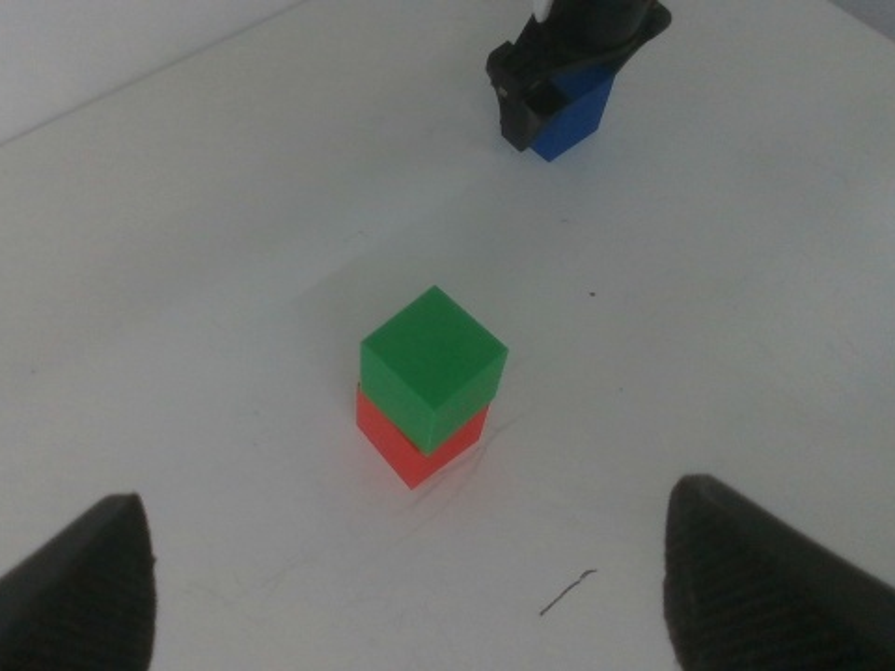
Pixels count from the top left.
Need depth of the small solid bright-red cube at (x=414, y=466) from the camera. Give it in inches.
The small solid bright-red cube at (x=414, y=466) sits about 17.5 inches away.
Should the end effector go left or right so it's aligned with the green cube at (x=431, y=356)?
Looks like right.
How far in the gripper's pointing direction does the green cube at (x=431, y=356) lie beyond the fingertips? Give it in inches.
Around 10.0 inches forward.
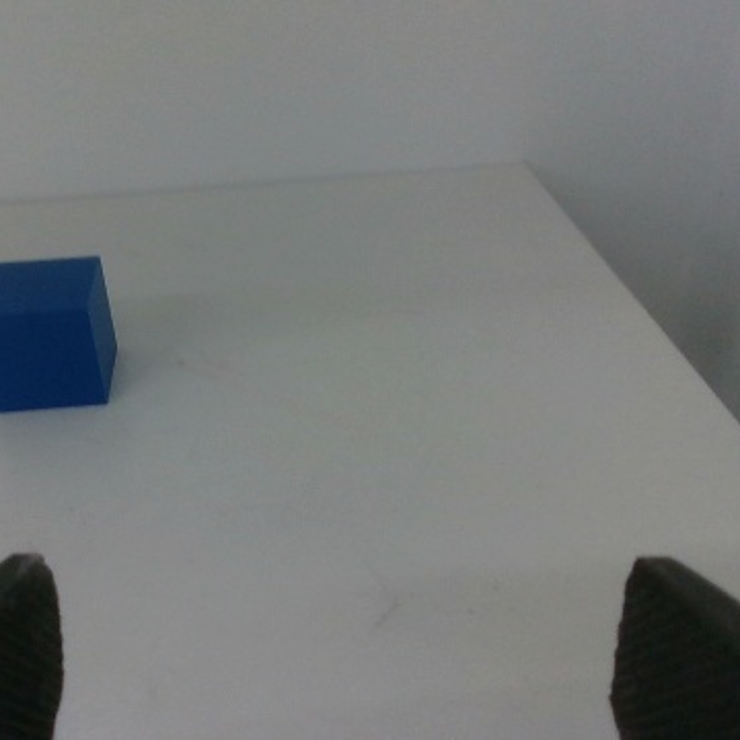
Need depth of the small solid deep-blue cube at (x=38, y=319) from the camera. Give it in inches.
The small solid deep-blue cube at (x=38, y=319) sits about 15.3 inches away.
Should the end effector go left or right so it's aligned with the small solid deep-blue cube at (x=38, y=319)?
Looks like left.
